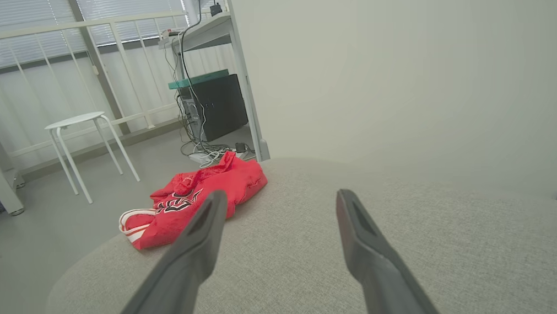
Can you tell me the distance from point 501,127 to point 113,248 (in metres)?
0.75

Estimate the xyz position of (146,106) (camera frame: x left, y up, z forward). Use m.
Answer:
(1.369, 0.518, 2.854)

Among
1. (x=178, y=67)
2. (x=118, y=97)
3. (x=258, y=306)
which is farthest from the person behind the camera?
(x=118, y=97)

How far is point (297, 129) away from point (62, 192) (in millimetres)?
1950

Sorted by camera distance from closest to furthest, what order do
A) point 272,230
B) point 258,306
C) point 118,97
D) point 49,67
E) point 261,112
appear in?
point 258,306, point 272,230, point 261,112, point 49,67, point 118,97

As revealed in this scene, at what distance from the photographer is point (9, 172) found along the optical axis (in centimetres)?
221.8

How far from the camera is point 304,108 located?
935mm

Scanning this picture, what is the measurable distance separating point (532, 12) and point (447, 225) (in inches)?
17.95

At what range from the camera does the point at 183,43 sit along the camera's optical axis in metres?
1.66

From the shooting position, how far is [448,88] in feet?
1.98

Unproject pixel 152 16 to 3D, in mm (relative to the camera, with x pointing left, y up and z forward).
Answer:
(1212, 1350, 2679)

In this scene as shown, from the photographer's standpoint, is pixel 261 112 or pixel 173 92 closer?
pixel 261 112

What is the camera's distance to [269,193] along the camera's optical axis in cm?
43.2

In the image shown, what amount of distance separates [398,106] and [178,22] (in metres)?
2.76

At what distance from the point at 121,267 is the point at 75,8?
9.537 ft

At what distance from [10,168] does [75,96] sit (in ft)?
2.72

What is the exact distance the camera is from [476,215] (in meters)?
0.29

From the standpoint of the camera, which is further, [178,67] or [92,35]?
[92,35]

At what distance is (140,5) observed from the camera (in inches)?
103.84

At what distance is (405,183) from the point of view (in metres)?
0.39

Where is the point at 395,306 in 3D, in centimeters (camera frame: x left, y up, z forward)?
(-2.8, -3.6, 6.2)

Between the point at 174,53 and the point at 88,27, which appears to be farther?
the point at 88,27

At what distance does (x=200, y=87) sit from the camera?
7.054ft
